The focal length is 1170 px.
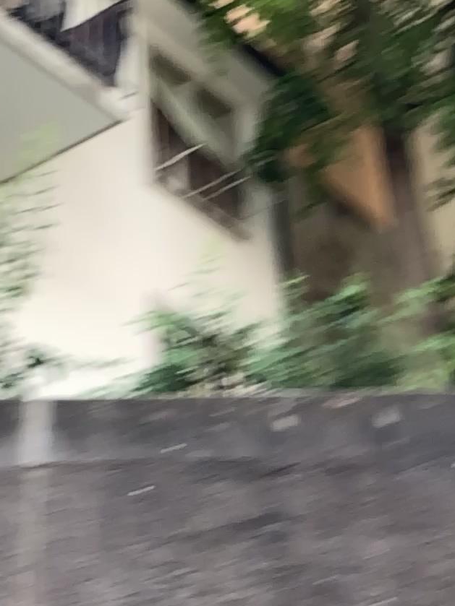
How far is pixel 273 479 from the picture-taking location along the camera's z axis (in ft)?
7.55

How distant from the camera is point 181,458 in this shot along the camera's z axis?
7.54ft

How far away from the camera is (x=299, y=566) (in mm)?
2226

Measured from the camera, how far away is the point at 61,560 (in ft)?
7.14

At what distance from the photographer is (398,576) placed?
88.0 inches
